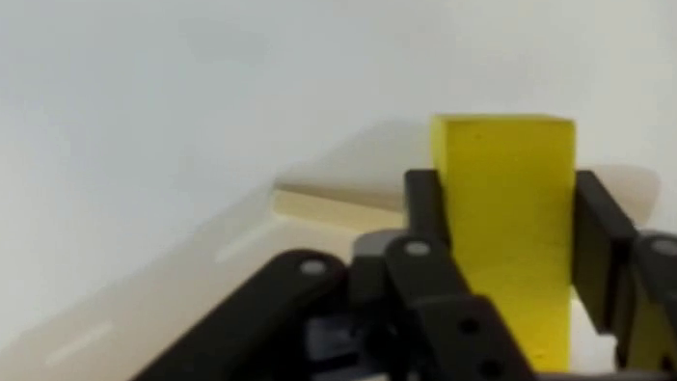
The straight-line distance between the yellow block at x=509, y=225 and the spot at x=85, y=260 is 18.4 cm.
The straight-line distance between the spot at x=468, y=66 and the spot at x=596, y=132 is 5.4 cm.
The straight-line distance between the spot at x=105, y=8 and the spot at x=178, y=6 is 2.5 cm.
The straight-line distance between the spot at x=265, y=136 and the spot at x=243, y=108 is 1.3 cm.
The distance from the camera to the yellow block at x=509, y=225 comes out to 15.3 cm.
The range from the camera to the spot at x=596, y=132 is 25.6 cm.
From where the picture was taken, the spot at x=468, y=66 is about 24.9 cm away.
